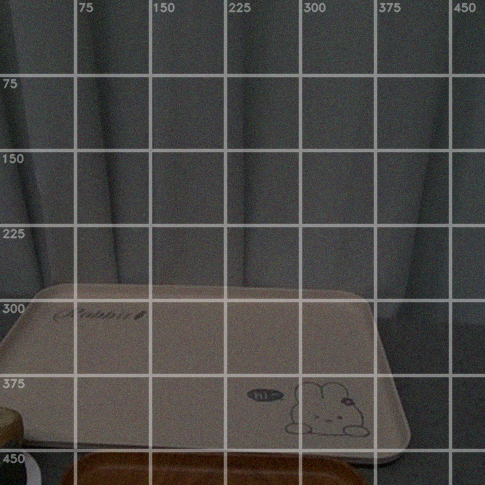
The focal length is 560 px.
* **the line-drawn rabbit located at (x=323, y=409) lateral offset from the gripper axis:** right: 4in
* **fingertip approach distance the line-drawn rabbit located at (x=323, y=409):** 12in
